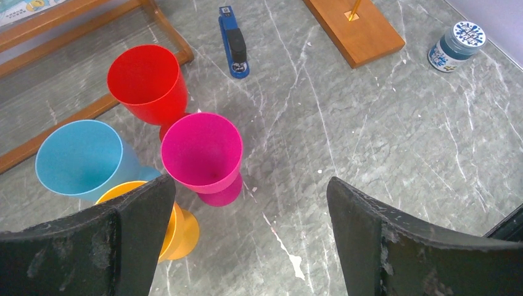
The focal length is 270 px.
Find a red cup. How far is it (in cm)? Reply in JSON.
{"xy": [146, 82], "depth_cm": 35.9}
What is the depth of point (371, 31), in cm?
52.9
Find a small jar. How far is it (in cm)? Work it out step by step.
Position in the image: (464, 39)
Endpoints: (445, 32), (466, 59)
Span in the image = sqrt((466 - 445)^2 + (59 - 32)^2) = 34 px
Real span ≈ 6.2 cm
Depth = focal length * real span / span in the image = 270 * 6.2 / 34 = 49.2 cm
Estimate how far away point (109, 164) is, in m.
0.35
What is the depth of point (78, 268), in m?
0.07
